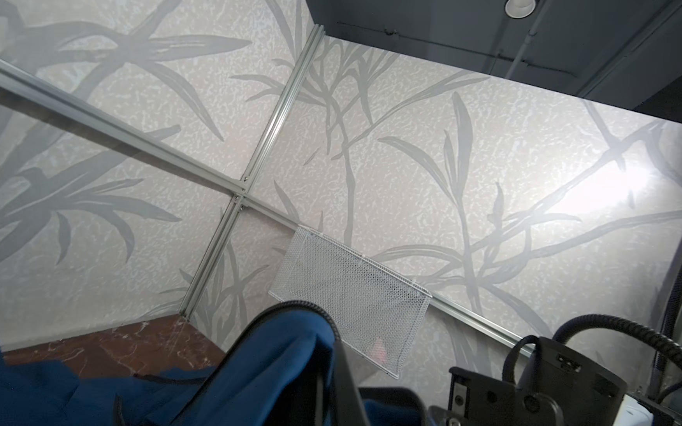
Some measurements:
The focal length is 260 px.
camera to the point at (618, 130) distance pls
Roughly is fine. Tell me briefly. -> Roughly 65 centimetres from the viewpoint.
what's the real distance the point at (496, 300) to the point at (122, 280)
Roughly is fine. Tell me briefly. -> Around 87 centimetres, point to point.
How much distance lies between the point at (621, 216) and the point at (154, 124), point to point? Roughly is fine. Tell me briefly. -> They're about 103 centimetres apart.
